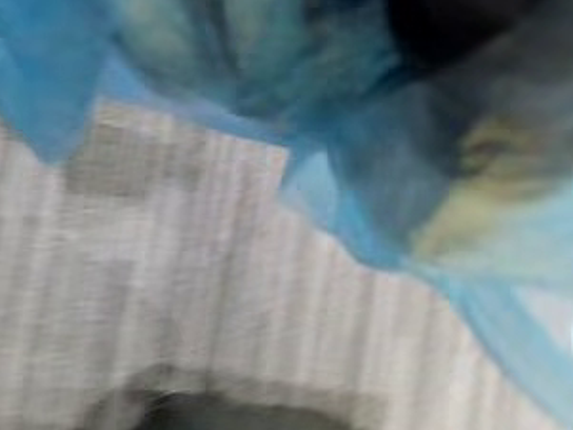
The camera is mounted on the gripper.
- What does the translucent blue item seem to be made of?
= Thin, flexible plastic.
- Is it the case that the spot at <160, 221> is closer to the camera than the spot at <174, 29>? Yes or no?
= no
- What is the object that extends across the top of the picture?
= It appears to be a translucent blue plastic bag with items inside.
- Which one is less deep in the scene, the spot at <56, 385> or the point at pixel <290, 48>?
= point at pixel <290, 48>
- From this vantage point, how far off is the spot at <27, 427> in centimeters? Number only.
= 59.1
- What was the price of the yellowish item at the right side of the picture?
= The photo cannot show its price.
